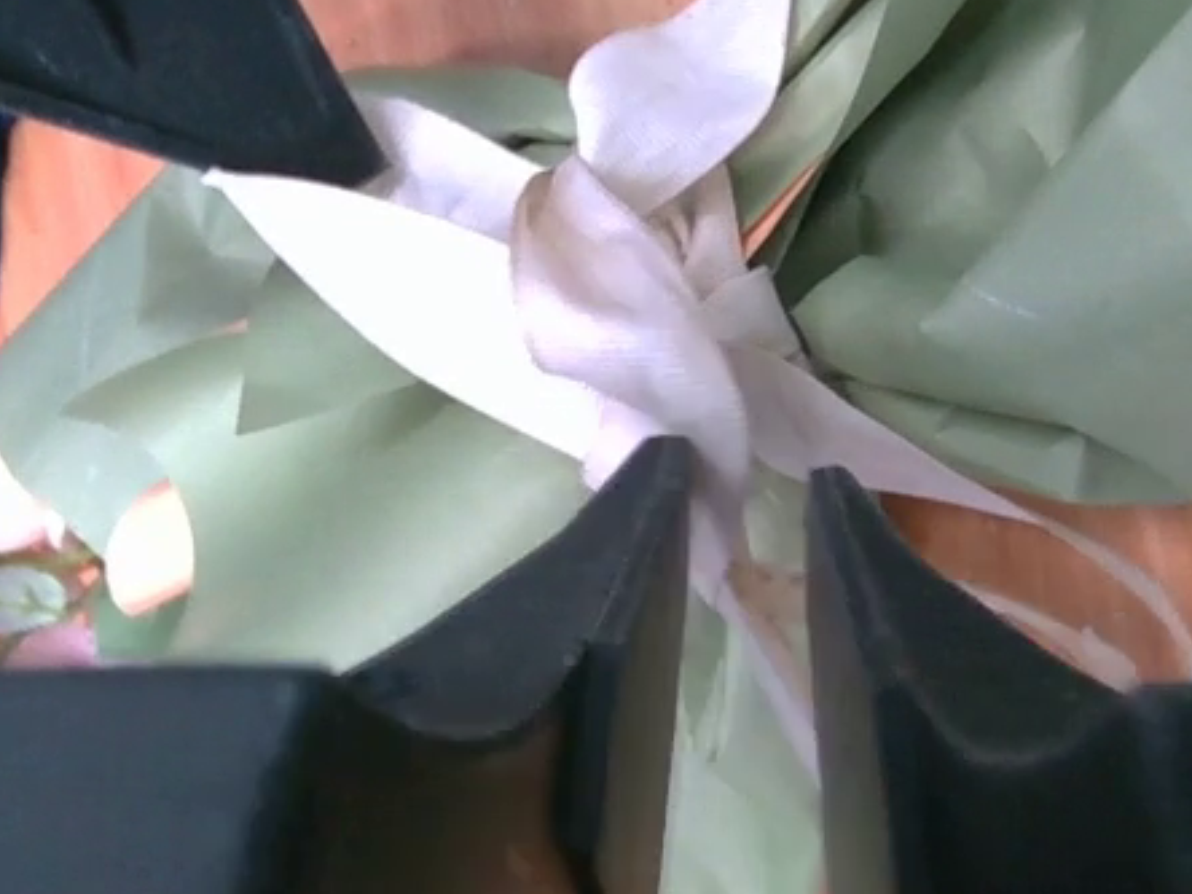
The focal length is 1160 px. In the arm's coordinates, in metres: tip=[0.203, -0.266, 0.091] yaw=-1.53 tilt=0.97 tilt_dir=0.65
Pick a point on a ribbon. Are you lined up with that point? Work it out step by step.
Ribbon: at (624, 283)
Spot straight below the gripper: (745, 477)
Gap right in the picture ~ -0.016 m
Gap up in the picture ~ 0.025 m
Picture right, in the arm's axes = (cos(yaw), sin(yaw)) = (cos(-1.53), sin(-1.53)) = (0.041, -0.999)
Picture up, in the arm's axes = (-sin(yaw), cos(yaw)) = (0.999, 0.041)
Move = gap right * picture right + gap up * picture up = -0.016 * (0.041, -0.999) + 0.025 * (0.999, 0.041) = (0.024, 0.017) m
Goal = tip + move = (0.203, -0.266) + (0.024, 0.017) = (0.227, -0.249) m
Length of the move = sqrt(0.024**2 + 0.017**2) = 0.029 m
Lined up (within 0.02 m)? 0.029 >= 0.02, so no
